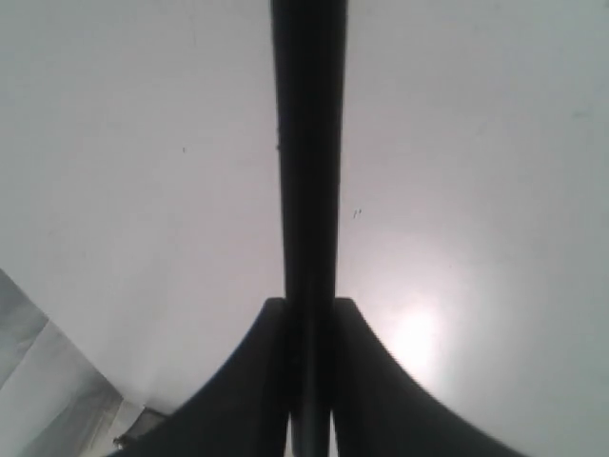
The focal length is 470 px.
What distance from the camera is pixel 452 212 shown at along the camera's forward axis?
235 millimetres

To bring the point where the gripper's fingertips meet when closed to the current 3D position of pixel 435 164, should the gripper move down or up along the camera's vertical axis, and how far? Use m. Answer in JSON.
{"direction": "up", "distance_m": 0.052}

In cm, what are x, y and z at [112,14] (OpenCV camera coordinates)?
(-9.1, -9.1, 22.4)

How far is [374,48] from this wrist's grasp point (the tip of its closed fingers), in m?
0.120

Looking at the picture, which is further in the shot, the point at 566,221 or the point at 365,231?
the point at 365,231

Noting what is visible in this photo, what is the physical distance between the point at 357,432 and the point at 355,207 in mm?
192

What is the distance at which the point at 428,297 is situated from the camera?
11.53 inches

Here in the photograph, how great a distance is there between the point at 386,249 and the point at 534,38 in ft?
0.466

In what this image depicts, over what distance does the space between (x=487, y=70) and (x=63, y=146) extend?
0.902ft

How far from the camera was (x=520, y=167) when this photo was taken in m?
0.202

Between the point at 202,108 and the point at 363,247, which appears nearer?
the point at 202,108

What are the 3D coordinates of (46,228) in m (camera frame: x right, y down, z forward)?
(-0.236, 0.019, 0.434)

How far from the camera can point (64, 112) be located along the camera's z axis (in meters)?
0.294

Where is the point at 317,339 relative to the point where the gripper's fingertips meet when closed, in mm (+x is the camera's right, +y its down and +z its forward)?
(1, -2, -15)

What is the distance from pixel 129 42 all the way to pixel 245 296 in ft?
0.722

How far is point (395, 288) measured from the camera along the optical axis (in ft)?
0.981

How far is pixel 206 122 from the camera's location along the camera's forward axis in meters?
0.253

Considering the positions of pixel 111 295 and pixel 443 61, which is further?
pixel 111 295

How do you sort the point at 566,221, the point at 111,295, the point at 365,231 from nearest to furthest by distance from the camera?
the point at 566,221
the point at 365,231
the point at 111,295

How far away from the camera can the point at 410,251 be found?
26.8 cm

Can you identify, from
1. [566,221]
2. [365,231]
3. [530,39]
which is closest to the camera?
[530,39]

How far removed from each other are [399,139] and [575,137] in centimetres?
6.9

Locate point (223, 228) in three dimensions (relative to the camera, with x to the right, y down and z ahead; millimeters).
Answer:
(-56, 15, 322)

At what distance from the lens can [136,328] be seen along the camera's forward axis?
549 mm

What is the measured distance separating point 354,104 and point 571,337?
0.187m

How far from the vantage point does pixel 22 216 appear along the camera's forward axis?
1.421 feet

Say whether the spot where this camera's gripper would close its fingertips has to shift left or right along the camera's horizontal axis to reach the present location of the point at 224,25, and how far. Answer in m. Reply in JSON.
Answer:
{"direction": "left", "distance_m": 0.036}
